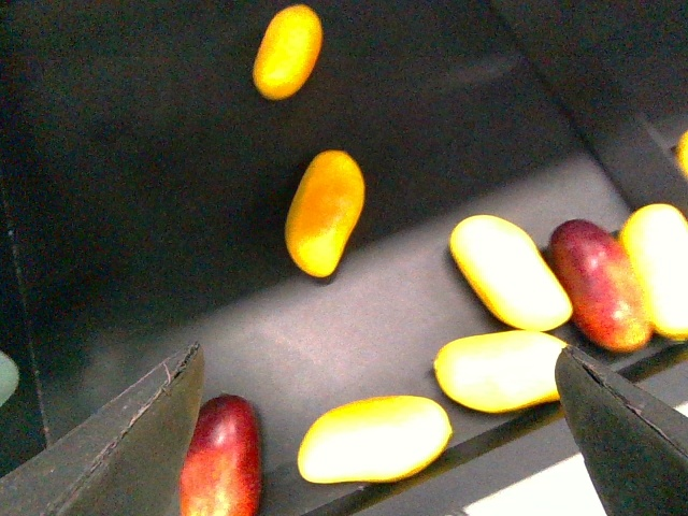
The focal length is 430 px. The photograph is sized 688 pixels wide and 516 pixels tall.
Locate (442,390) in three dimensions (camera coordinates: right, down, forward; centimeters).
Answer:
(7.7, 10.0, 33.6)

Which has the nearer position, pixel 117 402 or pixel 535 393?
pixel 117 402

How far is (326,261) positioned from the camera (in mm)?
361

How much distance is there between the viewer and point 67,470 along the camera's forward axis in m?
0.06

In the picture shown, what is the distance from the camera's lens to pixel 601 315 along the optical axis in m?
0.31

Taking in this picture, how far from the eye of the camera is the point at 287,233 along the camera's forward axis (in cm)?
37.5

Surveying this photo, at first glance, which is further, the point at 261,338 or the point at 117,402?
the point at 261,338

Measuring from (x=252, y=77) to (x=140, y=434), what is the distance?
0.47 metres

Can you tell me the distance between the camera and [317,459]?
0.930ft

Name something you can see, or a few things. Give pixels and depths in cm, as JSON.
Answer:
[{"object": "red-and-yellow mango", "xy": [228, 463], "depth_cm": 28.3}]

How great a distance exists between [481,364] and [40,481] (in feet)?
0.93

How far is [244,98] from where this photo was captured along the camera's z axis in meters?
0.47

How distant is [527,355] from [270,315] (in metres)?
0.21

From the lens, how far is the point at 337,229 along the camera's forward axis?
36.6 cm

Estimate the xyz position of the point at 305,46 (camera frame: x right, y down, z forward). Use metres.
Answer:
(-0.041, -0.230, 0.452)

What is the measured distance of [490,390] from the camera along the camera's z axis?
0.29 m

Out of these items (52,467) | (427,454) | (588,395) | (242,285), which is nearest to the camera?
(52,467)

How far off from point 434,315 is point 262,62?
0.31m
